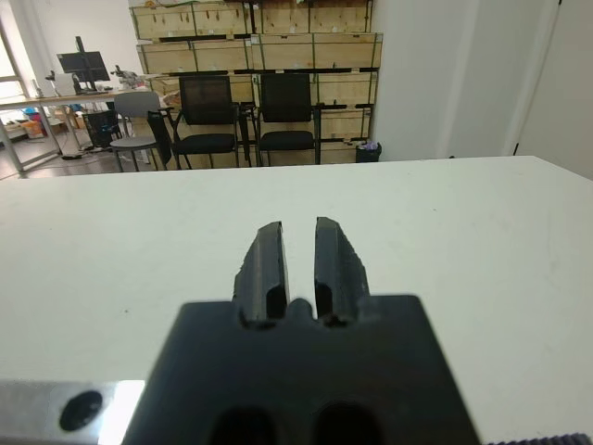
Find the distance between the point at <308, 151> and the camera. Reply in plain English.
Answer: By my estimate, the point at <308, 151> is 224 cm from the camera.
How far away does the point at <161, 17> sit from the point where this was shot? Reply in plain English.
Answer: By my estimate, the point at <161, 17> is 202 cm from the camera.
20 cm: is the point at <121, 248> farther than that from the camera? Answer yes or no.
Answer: yes
